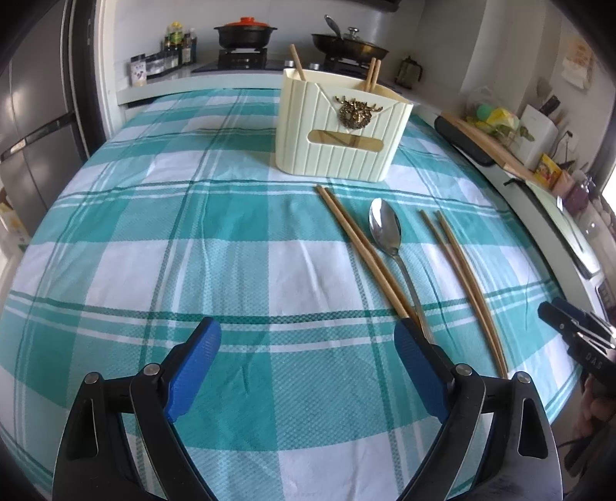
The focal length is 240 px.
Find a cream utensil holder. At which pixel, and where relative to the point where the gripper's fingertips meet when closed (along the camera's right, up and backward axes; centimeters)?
(342, 130), offset (4.3, 18.0, -11.9)

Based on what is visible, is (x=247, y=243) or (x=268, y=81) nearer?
(x=247, y=243)

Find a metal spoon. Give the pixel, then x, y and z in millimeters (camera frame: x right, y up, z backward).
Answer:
(387, 235), at (83, 20, -232)

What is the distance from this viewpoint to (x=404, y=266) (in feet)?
0.73

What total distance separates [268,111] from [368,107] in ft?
1.00

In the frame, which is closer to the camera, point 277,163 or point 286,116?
point 286,116

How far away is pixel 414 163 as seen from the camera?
38.4 cm

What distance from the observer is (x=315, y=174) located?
0.30m

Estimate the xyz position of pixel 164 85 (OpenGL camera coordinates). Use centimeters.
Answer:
(-42.9, 51.2, -48.6)

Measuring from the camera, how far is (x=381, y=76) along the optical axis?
98.5cm

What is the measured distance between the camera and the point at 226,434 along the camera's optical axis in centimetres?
11.2

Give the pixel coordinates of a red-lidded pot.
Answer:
(244,32)

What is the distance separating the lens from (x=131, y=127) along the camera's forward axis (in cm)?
36.6

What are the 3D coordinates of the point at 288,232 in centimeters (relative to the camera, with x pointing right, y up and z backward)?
(-1.6, 2.2, -23.0)

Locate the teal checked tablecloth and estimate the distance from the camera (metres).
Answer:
(192, 231), 0.212 metres

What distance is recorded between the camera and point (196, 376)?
8.0 cm

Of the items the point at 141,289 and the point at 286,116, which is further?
the point at 286,116

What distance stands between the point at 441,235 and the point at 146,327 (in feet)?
1.08

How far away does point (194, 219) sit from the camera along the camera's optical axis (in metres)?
0.22

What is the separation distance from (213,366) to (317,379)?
0.236 ft

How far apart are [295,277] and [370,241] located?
9.1cm
